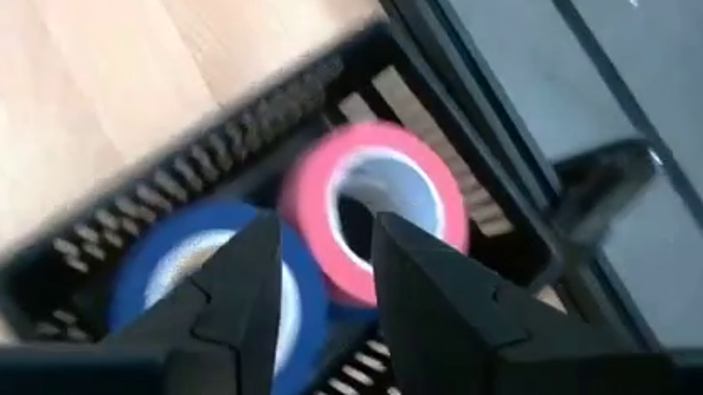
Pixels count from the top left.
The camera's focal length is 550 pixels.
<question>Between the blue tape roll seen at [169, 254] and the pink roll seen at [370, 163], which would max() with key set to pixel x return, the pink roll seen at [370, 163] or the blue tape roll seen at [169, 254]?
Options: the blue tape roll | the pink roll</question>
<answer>the pink roll</answer>
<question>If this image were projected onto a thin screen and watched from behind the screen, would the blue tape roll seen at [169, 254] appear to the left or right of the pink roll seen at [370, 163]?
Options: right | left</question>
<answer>right</answer>
